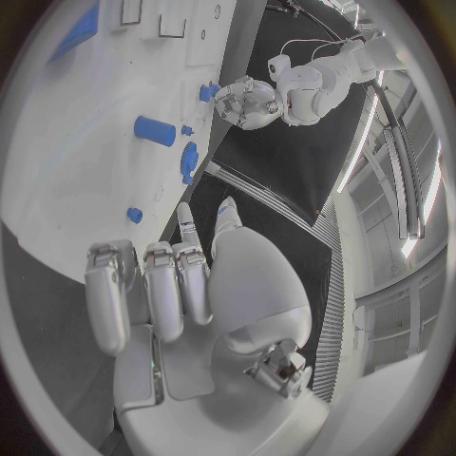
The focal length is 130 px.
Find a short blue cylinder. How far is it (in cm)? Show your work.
Position in the image: (163, 133)
Opposite edges: (152, 140), (158, 121)
Span in pixels = sqrt((158 - 152)^2 + (140 - 121)^2) = 20 px
Actual span: about 1.5 cm
Depth = focal length * actual span / span in pixels = 130 * 1.5 / 20 = 9.8 cm
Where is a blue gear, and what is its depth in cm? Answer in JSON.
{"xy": [189, 161], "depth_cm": 24.5}
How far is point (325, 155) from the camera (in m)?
0.751
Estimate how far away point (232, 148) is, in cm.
101.7
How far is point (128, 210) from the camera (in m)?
0.120
